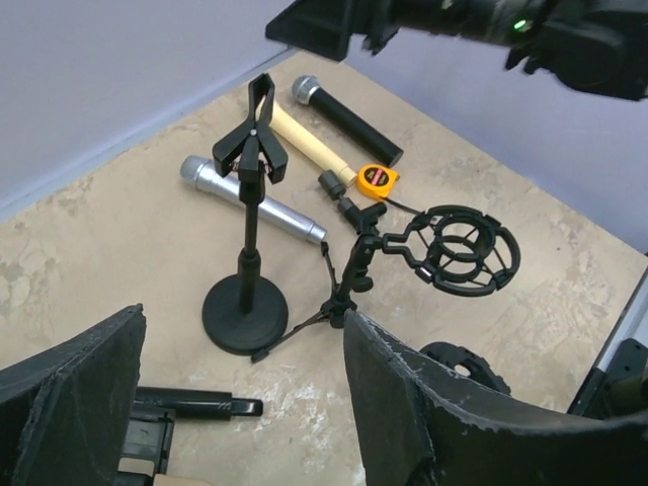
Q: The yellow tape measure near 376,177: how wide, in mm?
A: 56 millimetres
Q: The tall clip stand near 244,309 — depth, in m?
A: 0.536 metres
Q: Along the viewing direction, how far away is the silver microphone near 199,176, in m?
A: 0.630 metres
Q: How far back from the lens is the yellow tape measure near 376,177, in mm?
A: 682 millimetres
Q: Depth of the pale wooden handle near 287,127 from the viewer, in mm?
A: 709 millimetres
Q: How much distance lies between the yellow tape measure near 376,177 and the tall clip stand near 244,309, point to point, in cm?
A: 30.8 centimetres
